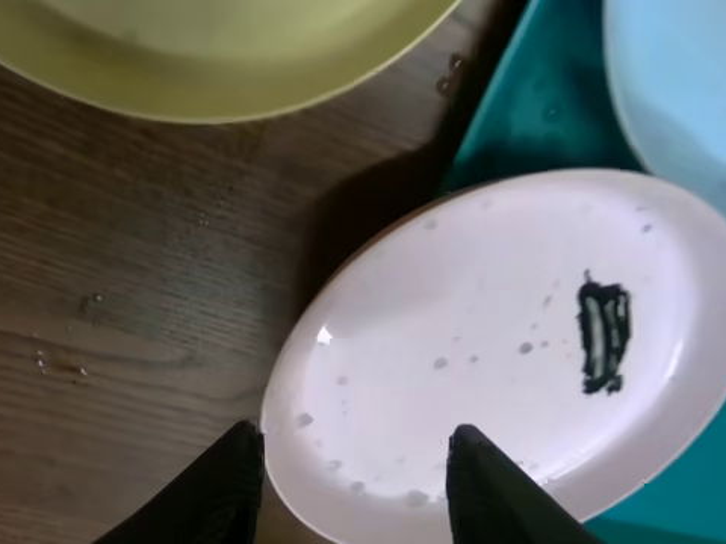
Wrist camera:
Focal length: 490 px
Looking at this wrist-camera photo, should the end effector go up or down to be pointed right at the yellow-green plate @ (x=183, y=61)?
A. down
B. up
B
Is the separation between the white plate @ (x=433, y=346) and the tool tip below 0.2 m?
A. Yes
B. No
A
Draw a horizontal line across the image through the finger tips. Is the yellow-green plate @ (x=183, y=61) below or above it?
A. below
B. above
B
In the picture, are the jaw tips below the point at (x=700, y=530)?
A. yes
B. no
B
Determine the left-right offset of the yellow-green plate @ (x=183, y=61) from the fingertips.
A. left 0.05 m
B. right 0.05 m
A
